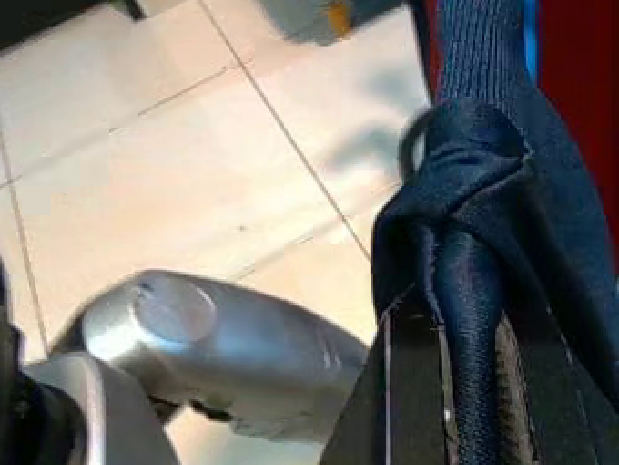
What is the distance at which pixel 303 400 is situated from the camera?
20.83 inches

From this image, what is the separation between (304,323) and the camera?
1.797 feet

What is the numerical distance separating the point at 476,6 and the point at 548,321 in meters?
0.06

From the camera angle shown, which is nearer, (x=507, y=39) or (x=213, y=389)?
(x=507, y=39)

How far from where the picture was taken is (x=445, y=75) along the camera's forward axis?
0.12 metres

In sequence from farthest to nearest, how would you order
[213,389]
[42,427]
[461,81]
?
1. [213,389]
2. [42,427]
3. [461,81]

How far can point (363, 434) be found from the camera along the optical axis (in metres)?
0.08

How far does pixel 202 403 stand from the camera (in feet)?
1.62

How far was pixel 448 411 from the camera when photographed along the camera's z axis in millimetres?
73

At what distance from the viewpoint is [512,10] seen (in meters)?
0.12

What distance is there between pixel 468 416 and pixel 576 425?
1.1 centimetres

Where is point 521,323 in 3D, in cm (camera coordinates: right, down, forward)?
(2.4, 1.0, 8.3)

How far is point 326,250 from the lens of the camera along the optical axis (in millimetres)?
1170

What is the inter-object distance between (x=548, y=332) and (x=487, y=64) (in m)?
0.05

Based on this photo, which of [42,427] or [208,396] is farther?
[208,396]

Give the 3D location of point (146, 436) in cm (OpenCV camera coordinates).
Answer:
(-8.2, 10.3, 39.0)

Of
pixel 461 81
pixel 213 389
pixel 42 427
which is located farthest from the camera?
pixel 213 389

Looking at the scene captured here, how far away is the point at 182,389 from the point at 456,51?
386mm

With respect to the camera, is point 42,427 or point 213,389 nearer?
point 42,427

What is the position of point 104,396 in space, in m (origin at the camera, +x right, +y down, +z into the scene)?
(-0.098, 0.078, 0.372)

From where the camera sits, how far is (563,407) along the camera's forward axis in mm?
73

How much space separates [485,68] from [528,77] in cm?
1.4

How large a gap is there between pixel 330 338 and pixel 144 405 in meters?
0.19
